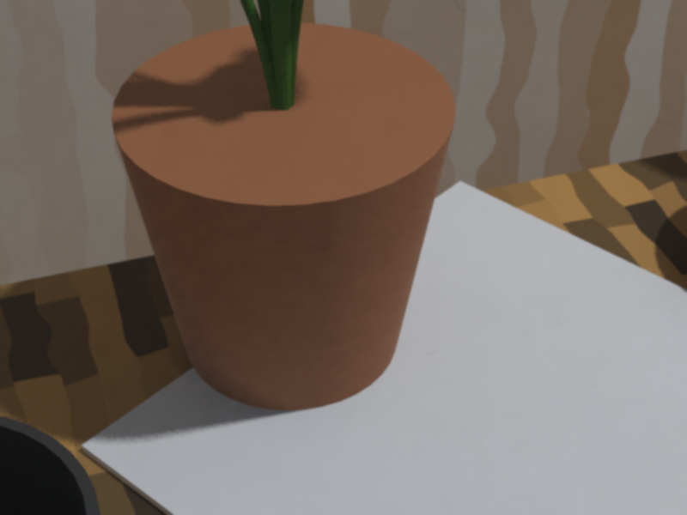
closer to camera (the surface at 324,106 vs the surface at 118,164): surface at 324,106
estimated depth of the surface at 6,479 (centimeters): 34.4
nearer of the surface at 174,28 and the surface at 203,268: surface at 203,268
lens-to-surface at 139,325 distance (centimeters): 51.7
